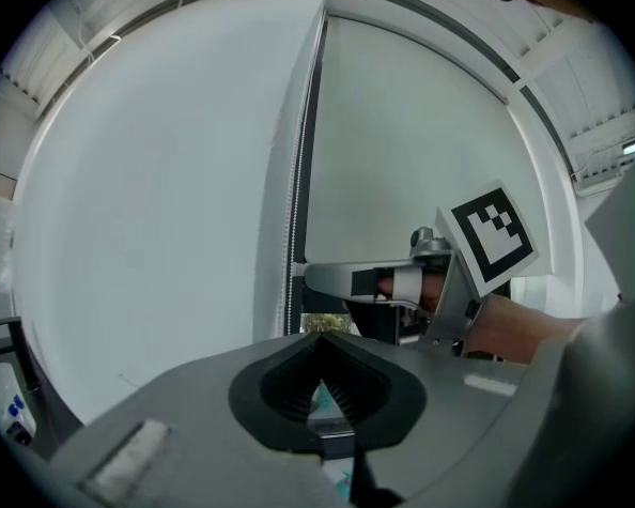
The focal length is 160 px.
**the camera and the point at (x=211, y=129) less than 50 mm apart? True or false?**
False

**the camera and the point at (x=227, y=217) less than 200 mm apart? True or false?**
True

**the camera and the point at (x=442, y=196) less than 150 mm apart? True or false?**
False

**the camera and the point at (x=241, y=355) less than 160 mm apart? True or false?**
True

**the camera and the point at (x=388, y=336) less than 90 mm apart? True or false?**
False

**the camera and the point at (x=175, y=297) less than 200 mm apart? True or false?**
True

